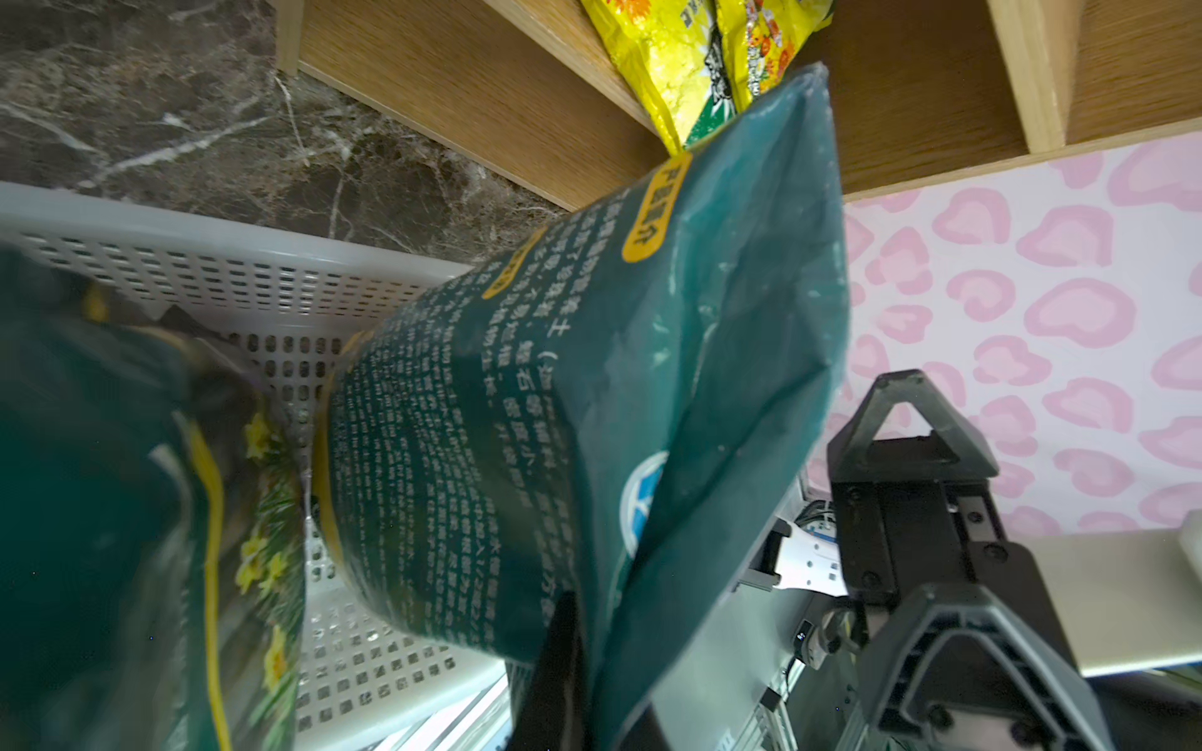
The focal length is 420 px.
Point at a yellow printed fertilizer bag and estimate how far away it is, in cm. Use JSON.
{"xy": [661, 37], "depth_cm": 21.1}
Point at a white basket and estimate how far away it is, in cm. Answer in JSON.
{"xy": [285, 290], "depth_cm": 23.4}
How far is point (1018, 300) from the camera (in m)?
0.462
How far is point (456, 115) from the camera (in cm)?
32.5
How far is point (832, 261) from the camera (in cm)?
6.9
